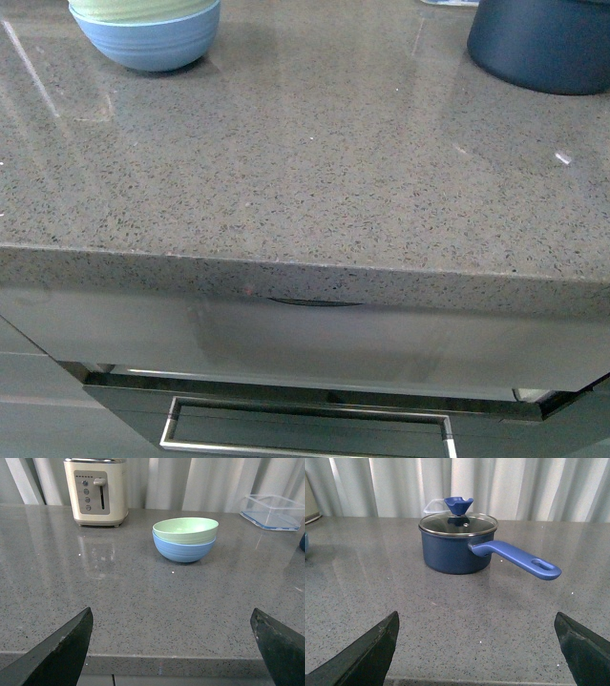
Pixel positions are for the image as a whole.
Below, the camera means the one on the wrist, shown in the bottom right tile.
Horizontal alignment with the long blue handle at (517, 558) requires moving which way, left or right? -> Right.
How far forward of the tool tip is the dark blue saucepan at (452, 550), along the tool axis? -> About 25.9 cm.
How far ahead of your fingertips is the long blue handle at (517, 558), counting only the way the gripper faces? -> About 15.0 cm.
What lateral correction lines the TCP up with the dark blue saucepan at (452, 550)? -> Left 1.8 cm.
